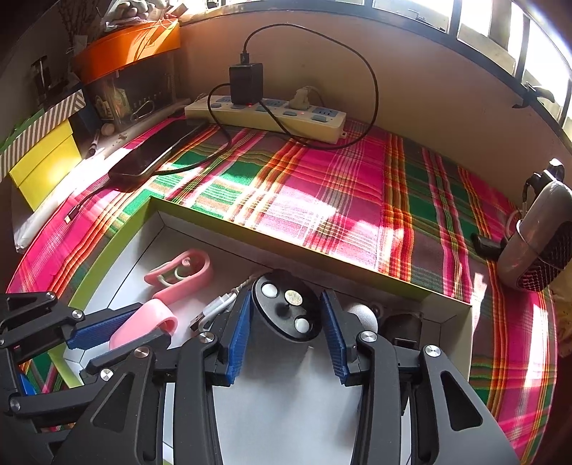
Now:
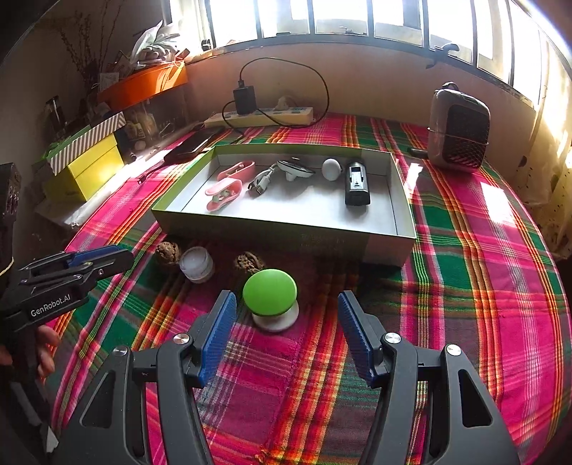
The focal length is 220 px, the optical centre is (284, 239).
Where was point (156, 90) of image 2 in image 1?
[129, 59]
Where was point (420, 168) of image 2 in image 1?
[484, 289]
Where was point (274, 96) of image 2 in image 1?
[292, 84]
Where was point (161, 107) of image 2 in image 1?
[139, 80]
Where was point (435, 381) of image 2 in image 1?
on the gripper
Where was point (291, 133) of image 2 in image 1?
[304, 159]
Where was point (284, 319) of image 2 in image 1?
out of view
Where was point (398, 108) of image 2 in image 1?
[460, 144]
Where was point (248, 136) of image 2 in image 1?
[235, 148]
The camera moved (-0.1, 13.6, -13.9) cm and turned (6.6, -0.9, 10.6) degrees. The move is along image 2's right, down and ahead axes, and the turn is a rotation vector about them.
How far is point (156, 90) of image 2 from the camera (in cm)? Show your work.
Match in image 1: (129, 59)
Lens distortion: too large to triangulate
Estimated depth ≈ 38.1 cm
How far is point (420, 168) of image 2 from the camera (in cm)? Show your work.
Match in image 1: (484, 289)
Lens distortion: too large to triangulate
Estimated depth ≈ 27.7 cm
